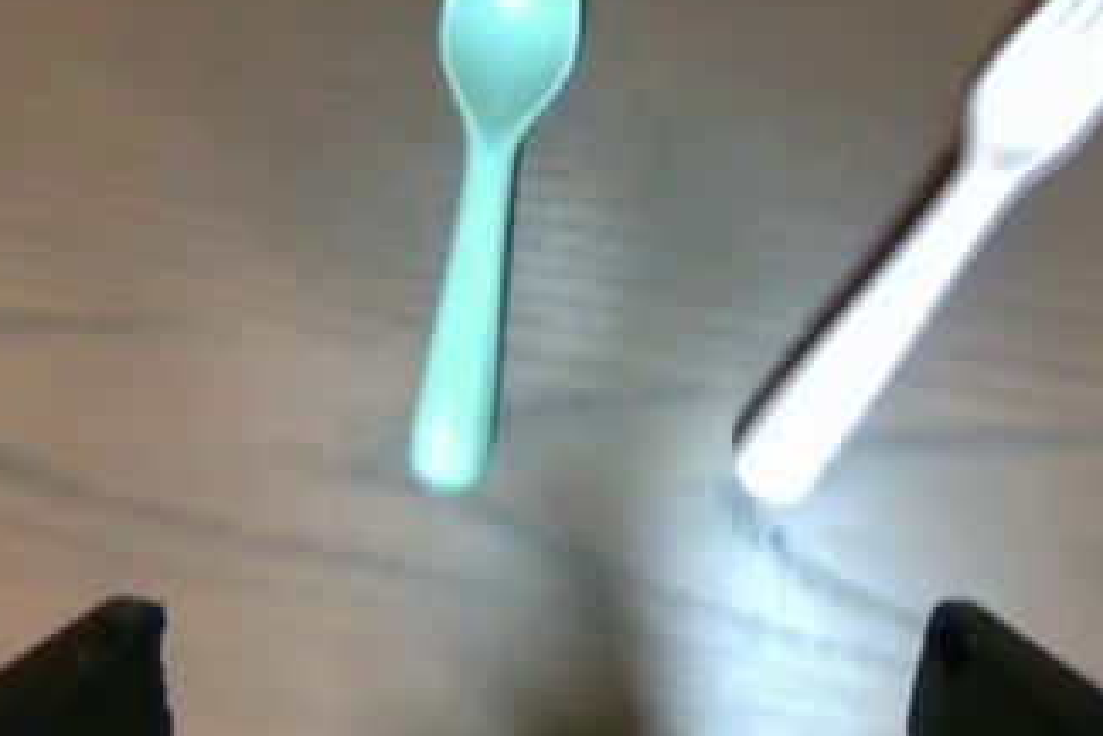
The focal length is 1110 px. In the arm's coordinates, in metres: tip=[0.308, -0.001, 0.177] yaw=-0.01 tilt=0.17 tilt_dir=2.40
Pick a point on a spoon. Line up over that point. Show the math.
Spoon: pixel (508, 22)
Where the gripper would land: (615, 146)
Error right in the picture: about -0.025 m
Error up in the picture: about 0.031 m
Picture right, in the arm's axes = (cos(yaw), sin(yaw)) = (cos(-0.01), sin(-0.01)) = (1.000, -0.010)
Picture up, in the arm's axes = (-sin(yaw), cos(yaw)) = (0.010, 1.000)
Move = error right * picture right + error up * picture up = -0.025 * (1.000, -0.010) + 0.031 * (0.010, 1.000) = (-0.025, 0.031) m
Goal = tip + move = (0.308, -0.001) + (-0.025, 0.031) = (0.283, 0.030) m
Length of the move = sqrt((-0.025)^2 + 0.031^2) = 0.040 m
Lined up already (within 0.02 m)? 0.040 >= 0.02, so no
